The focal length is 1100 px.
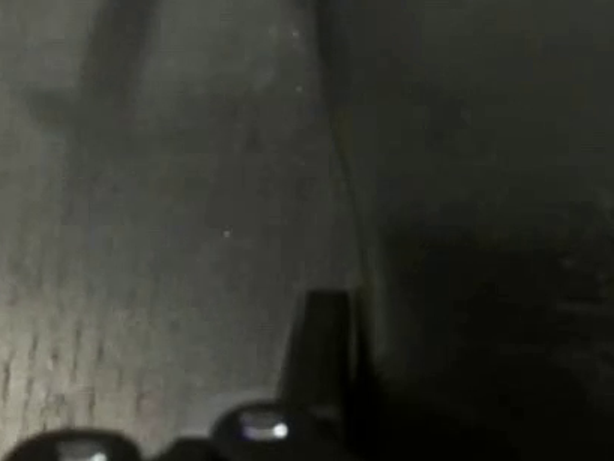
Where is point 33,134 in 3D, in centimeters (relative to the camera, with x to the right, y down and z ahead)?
(-5.6, -2.0, 23.2)

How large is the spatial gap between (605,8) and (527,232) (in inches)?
1.13

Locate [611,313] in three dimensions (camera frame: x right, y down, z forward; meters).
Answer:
(0.038, 0.010, 0.134)

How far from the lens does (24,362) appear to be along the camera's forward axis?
0.783 feet

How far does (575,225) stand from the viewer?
0.437ft

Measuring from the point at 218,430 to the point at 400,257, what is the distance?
3.2 centimetres

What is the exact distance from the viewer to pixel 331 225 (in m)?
0.237

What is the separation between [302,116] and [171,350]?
2.27 inches

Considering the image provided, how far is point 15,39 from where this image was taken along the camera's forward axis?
230mm

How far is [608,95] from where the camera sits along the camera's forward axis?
13.2 centimetres

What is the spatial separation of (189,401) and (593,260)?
0.128 meters

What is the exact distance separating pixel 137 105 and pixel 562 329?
12.4 centimetres

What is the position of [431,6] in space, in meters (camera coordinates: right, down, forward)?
(0.015, -0.027, 0.133)

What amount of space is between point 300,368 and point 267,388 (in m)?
0.107

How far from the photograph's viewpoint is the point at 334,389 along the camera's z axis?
13.1 centimetres

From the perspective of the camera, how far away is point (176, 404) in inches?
9.49

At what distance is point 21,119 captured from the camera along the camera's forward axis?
0.232 m

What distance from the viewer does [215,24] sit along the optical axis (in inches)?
9.07
